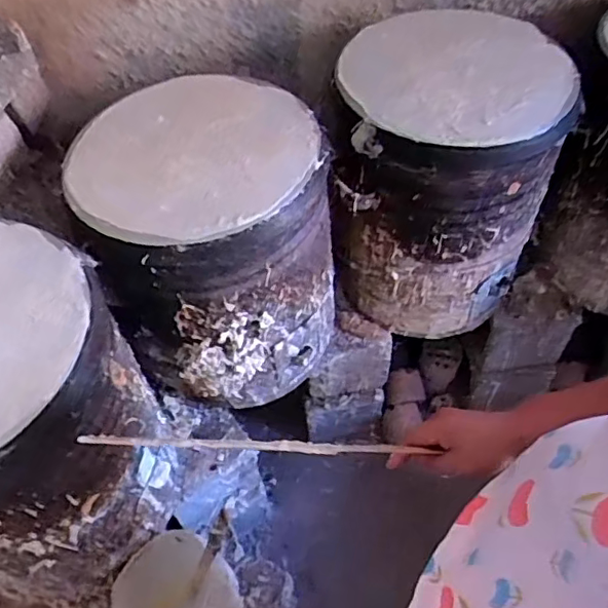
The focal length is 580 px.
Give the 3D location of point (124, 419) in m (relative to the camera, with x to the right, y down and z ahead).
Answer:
(-0.244, 0.157, 0.797)

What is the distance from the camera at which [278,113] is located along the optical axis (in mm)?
876

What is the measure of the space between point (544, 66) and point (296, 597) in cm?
111.3

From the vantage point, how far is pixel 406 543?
1.31 m

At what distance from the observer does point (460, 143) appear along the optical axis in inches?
31.92

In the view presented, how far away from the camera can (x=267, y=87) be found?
0.90m

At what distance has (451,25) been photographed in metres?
0.96

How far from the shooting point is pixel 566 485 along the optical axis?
36.7cm

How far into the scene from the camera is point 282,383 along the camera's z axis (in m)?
1.08

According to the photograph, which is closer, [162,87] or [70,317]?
[70,317]

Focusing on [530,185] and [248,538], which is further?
[248,538]

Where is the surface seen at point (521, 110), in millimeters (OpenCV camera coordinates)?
(314, -280, 843)

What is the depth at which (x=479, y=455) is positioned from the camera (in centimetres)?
57.0

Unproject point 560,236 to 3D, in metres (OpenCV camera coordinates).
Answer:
(0.507, -0.133, 1.156)

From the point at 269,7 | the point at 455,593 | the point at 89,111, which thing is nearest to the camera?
the point at 455,593

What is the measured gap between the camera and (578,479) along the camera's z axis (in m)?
0.36

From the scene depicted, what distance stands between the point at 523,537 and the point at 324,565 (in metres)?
1.00

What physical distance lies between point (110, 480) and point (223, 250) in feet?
1.15

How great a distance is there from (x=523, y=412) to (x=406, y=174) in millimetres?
423

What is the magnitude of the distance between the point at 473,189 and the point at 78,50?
0.84 m

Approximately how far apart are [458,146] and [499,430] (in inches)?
16.52

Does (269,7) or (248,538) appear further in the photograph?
(248,538)

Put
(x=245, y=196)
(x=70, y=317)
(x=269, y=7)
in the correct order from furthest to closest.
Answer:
(x=269, y=7), (x=245, y=196), (x=70, y=317)
